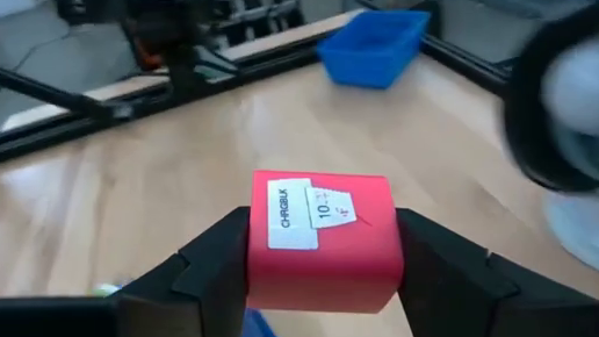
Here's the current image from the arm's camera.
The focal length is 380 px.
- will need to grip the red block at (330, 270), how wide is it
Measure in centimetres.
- ~3.7 centimeters.
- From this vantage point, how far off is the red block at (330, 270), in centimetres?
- ~8.9 centimeters.
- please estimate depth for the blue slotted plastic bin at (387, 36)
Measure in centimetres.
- ~60.0 centimeters.
